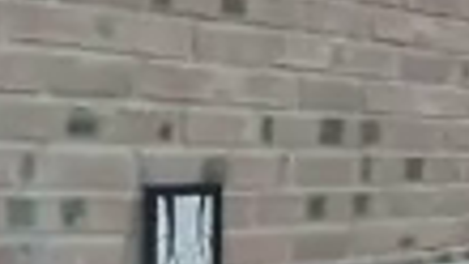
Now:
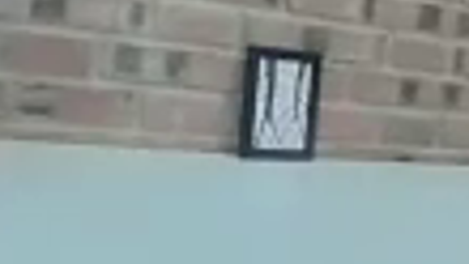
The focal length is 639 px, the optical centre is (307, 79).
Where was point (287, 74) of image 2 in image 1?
[188, 208]
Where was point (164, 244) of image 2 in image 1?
out of view
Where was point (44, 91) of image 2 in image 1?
out of view
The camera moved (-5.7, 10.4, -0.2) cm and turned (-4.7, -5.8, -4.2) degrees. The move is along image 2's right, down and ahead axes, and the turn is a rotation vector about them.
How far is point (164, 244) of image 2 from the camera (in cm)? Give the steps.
In image 1: out of view, so can't triangulate
Estimated depth ≈ 51.0 cm
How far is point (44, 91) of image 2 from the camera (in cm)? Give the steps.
In image 1: out of view, so can't triangulate
Estimated depth ≈ 74.9 cm
